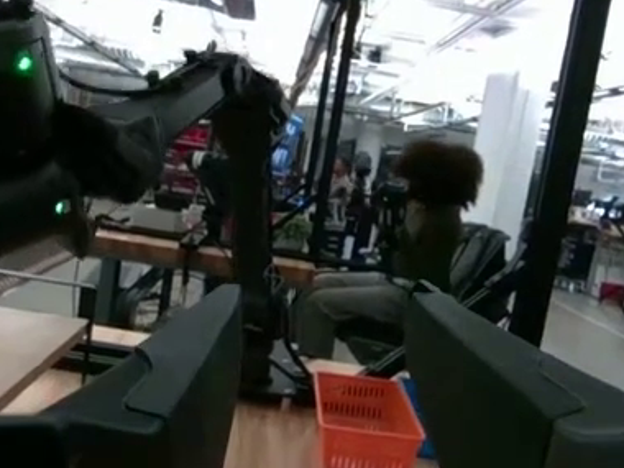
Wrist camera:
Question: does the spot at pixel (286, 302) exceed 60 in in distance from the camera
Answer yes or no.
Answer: No.

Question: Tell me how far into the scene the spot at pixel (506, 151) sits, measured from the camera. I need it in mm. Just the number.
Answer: 4135

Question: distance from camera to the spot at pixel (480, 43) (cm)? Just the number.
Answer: 453.4

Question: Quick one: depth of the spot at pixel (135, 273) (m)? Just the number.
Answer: 1.953

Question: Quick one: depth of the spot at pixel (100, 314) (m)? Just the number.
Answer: 1.776

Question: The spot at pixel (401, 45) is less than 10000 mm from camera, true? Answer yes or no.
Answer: Yes.

